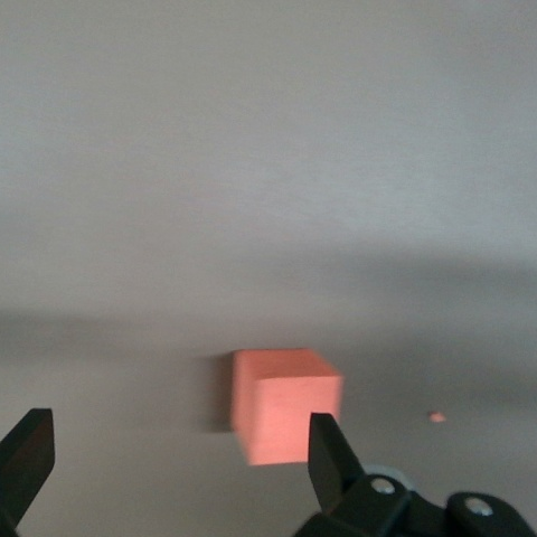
Operator: Robot, is the pinkish-red block under 8 centimetres from your finger tips? Write 1 for yes and 0 for no.
Robot: 0
